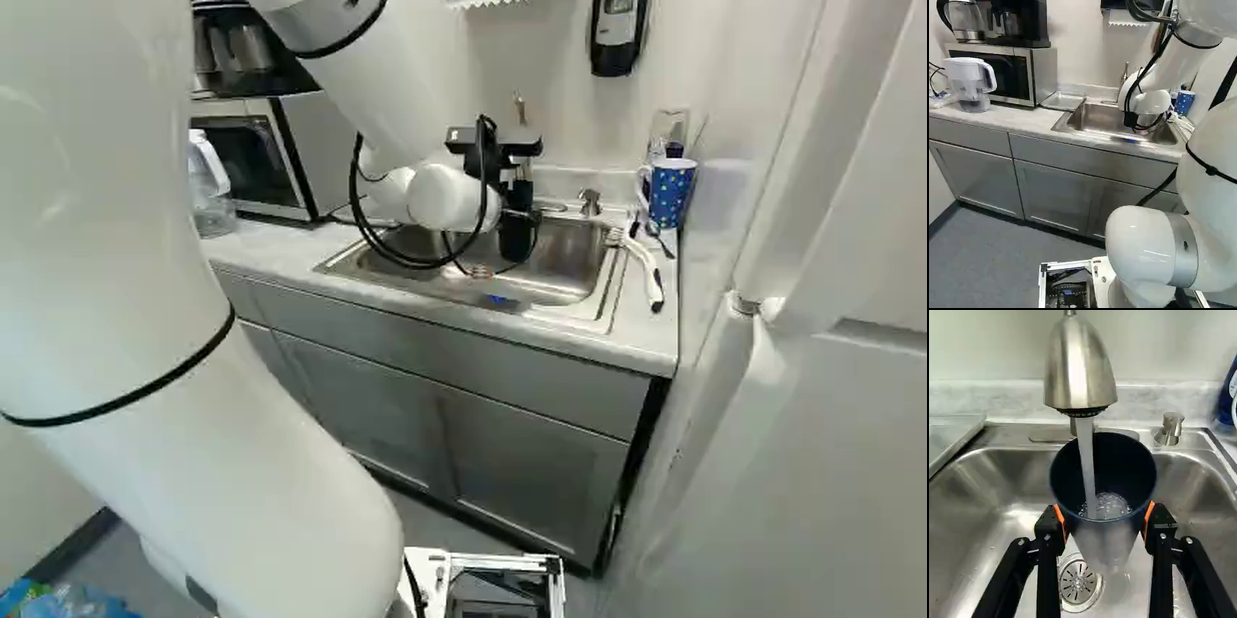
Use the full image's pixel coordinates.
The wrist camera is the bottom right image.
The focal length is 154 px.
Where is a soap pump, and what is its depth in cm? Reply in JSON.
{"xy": [1171, 429], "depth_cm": 32.7}
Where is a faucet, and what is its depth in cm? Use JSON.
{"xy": [1079, 367], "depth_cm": 9.2}
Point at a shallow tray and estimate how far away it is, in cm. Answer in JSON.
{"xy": [937, 448], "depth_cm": 34.1}
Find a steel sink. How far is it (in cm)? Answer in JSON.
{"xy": [989, 502], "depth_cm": 40.0}
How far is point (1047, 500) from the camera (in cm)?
44.6
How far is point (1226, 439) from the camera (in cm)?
36.1
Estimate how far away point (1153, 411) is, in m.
0.397
